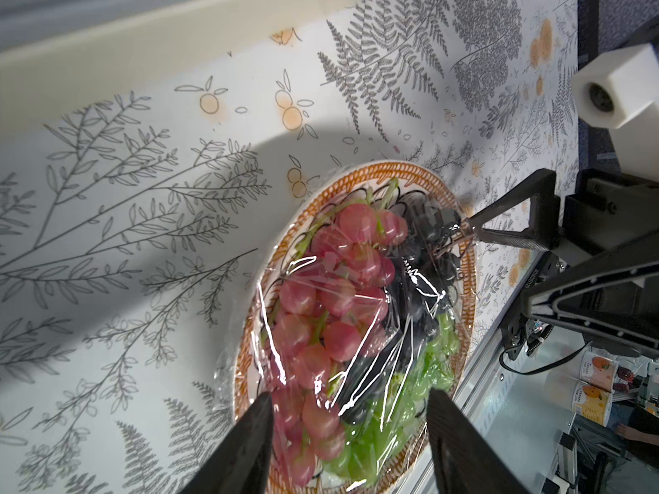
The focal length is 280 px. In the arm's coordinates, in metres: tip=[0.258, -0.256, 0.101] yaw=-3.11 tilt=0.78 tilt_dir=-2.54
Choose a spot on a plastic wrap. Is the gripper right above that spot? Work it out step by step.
Plastic wrap: at (356, 330)
Where the gripper would land: (282, 351)
Offset right in the image ≈ 0.033 m
Offset up in the image ≈ 0.007 m
Image right, in the arm's axes = (cos(yaw), sin(yaw)) = (cos(-3.11), sin(-3.11)) = (-1.000, -0.032)
Image up, in the arm's axes = (-sin(yaw), cos(yaw)) = (0.032, -1.000)
Move = offset right · image right + offset up · image up = 0.033 · (-1.000, -0.032) + 0.007 · (0.032, -1.000) = (-0.033, -0.008) m
New position = tip + move = (0.258, -0.256) + (-0.033, -0.008) = (0.225, -0.264) m
Distance to move = √((-0.033)² + (-0.008)²) = 0.034 m
Lined up (within 0.02 m)? 0.034 ≥ 0.02, so no
